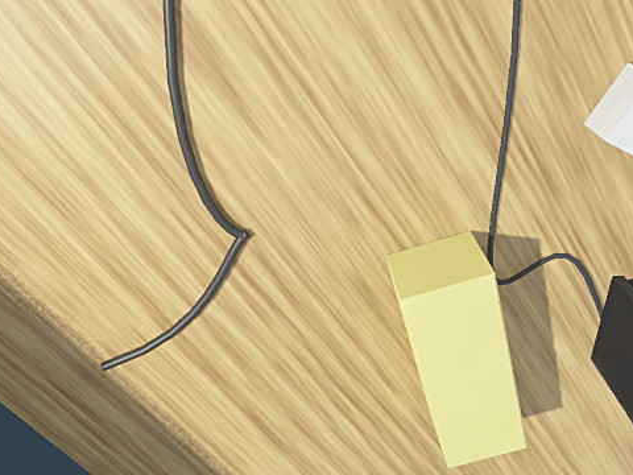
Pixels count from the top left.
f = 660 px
Input: Pixel (49,185) is how far from the camera?
Output: 0.391 m
Input: Estimate the camera's range to pixel (364,326).
Output: 0.464 m
Input: How far away does pixel (557,172) sit from the point where this was shot?
Output: 0.416 m
Input: How far back from the lens is pixel (96,345)?
Output: 0.452 m
Input: Work out how far pixel (441,239) is from the camera's viewpoint.
Output: 0.434 m
Input: What is the depth value of pixel (293,13)?
Output: 0.355 m
Input: Guess how far pixel (108,215) is from the lens.
Output: 0.404 m
Input: How far is it from pixel (96,345) over to pixel (108,215)?
Output: 0.103 m
